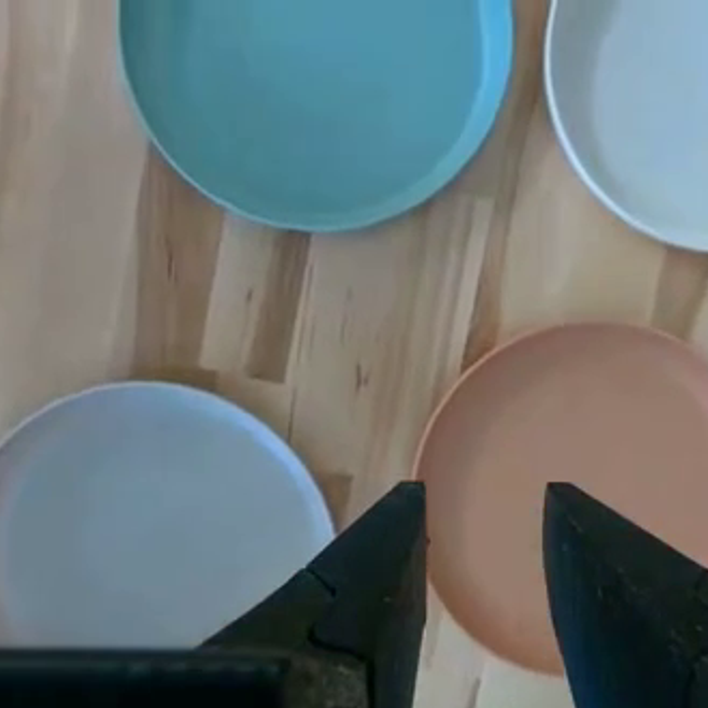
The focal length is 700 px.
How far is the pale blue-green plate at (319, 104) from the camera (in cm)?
33.6
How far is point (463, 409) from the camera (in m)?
0.364
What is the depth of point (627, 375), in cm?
37.0
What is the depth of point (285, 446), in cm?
34.6
